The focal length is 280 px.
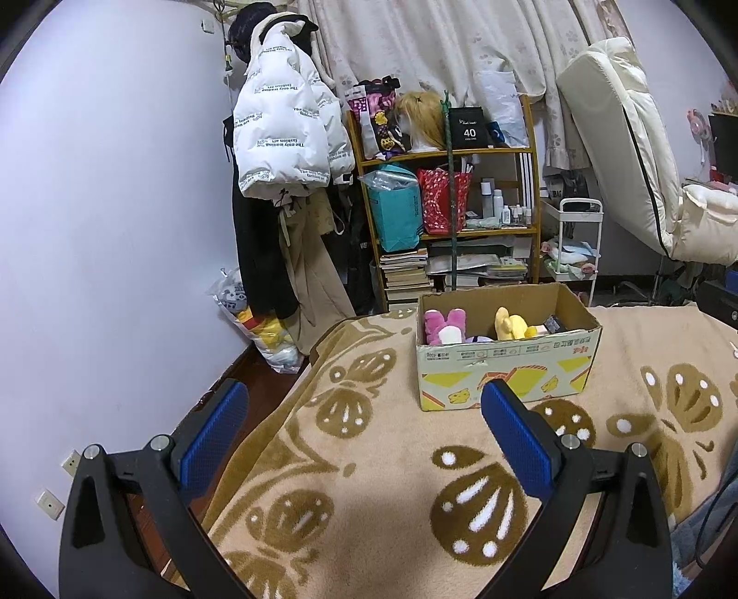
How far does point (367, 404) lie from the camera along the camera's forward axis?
0.41 metres

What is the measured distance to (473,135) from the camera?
2.840ft

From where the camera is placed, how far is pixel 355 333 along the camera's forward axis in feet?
1.97

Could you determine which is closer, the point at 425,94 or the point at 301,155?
the point at 301,155

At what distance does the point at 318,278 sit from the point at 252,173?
0.54m

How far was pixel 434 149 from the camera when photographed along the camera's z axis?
3.120 ft

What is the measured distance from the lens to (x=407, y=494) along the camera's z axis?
25.8cm

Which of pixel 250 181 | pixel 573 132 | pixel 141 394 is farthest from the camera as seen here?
pixel 573 132

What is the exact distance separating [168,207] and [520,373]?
1.14 m

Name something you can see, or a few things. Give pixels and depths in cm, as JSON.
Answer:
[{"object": "cardboard box", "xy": [507, 368], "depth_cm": 30.2}, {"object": "yellow plush toy", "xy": [509, 325], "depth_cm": 35.5}, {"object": "dark small box", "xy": [556, 323], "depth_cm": 31.4}, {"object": "pink plush toy", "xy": [444, 325], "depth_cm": 39.7}]

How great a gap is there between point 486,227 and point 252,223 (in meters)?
0.88

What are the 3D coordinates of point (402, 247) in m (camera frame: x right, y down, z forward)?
(0.145, -0.200, 1.077)

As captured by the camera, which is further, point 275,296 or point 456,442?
point 275,296

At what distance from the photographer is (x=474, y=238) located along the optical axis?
1066 millimetres

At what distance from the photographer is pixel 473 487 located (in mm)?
245

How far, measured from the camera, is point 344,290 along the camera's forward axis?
1.15 m

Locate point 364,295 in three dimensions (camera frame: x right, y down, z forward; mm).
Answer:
(-1, -18, 1281)

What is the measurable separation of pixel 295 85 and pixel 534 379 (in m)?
0.95
